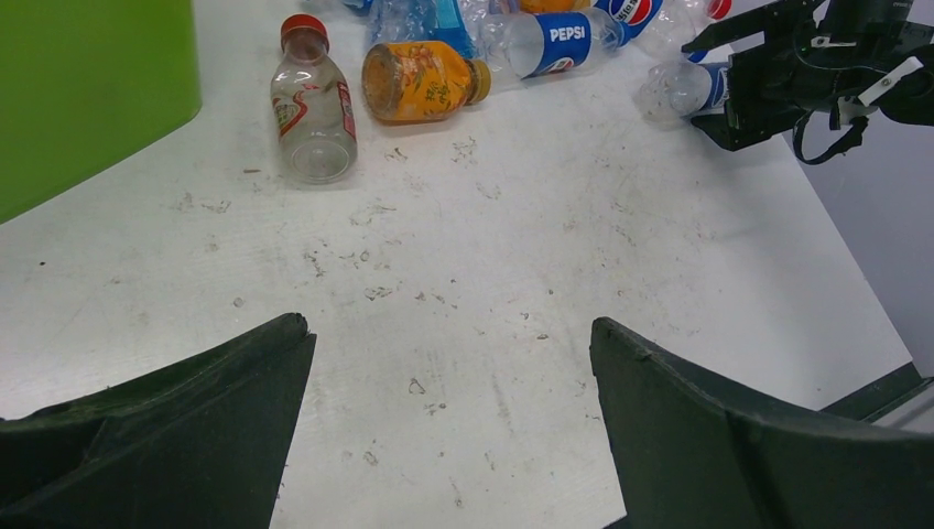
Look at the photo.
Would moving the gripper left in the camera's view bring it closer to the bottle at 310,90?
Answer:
yes
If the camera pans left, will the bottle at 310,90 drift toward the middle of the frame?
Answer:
yes
